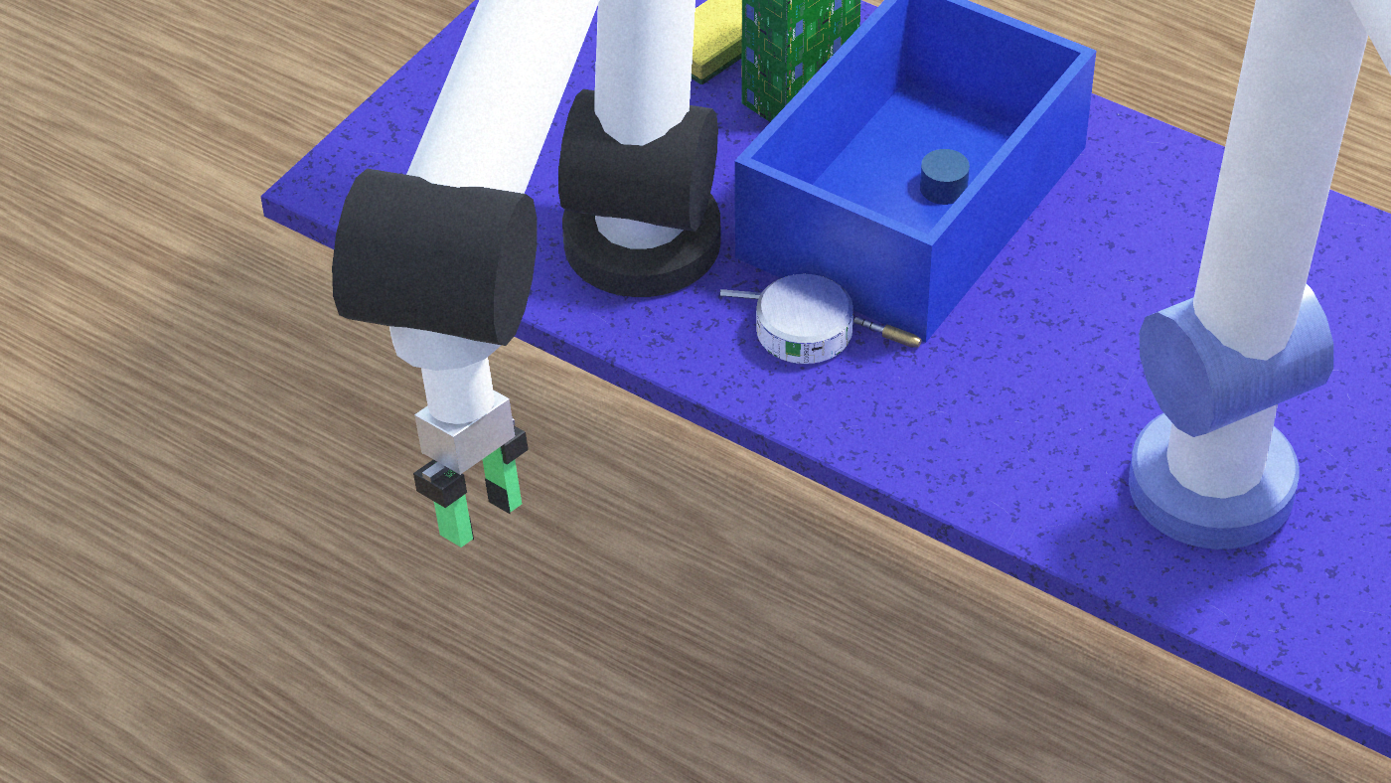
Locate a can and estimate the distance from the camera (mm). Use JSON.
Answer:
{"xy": [804, 319], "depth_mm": 2523}

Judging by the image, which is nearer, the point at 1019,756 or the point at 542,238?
the point at 542,238

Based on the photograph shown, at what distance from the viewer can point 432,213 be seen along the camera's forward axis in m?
2.016

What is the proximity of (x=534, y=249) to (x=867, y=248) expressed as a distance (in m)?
0.496

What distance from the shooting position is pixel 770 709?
3142mm

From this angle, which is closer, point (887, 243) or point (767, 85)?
point (887, 243)

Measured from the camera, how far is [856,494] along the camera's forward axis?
2457 mm

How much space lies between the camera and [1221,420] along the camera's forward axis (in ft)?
7.443

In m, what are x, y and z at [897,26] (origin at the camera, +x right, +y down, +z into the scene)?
(0.190, -0.343, 2.709)

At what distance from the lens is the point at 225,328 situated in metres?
3.547

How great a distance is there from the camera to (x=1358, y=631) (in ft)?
7.631

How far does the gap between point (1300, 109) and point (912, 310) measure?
55.7cm

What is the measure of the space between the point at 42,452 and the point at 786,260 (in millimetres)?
1203

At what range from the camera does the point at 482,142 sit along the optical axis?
206.6 centimetres

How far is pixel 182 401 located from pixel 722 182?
102.4 cm

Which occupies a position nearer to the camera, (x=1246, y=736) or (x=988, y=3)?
(x=1246, y=736)

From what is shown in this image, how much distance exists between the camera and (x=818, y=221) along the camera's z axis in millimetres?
2526

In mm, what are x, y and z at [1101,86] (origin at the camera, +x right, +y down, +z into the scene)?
(538, -404, 3824)
